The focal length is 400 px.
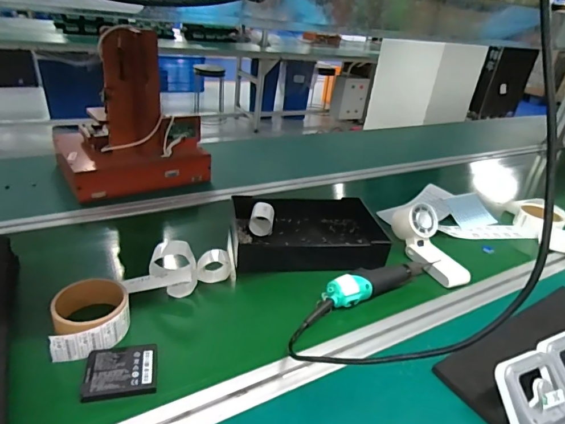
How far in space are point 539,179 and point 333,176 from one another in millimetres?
977

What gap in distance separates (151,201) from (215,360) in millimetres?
406

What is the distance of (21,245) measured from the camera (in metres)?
0.59

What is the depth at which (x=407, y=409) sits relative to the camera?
1.416 feet

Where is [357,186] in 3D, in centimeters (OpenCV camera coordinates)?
(40.0, -13.9, 213.4)

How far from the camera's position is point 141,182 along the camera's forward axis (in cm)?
78.7

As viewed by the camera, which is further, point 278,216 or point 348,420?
point 278,216

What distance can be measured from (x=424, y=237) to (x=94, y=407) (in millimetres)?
552

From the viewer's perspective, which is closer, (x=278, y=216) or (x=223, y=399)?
(x=223, y=399)

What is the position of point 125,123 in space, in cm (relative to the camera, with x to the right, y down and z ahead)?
(-31.2, -17.5, 79.5)

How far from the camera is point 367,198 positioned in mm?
2098

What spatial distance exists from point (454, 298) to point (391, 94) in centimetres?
230.9

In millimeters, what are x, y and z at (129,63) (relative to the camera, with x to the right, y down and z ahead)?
(-286, -276, 743)

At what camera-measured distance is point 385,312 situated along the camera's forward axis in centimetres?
59.3

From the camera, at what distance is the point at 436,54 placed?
7.529 feet

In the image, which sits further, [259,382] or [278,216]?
[278,216]

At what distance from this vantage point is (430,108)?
2478mm

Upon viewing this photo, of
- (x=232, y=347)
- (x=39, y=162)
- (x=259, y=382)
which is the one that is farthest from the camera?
(x=39, y=162)

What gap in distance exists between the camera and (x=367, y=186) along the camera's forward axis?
210.7cm

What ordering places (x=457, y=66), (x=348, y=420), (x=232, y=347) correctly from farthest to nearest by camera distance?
(x=457, y=66), (x=232, y=347), (x=348, y=420)

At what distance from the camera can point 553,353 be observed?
1.479 feet

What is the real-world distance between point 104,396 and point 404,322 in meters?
0.40

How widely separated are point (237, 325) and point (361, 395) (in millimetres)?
193
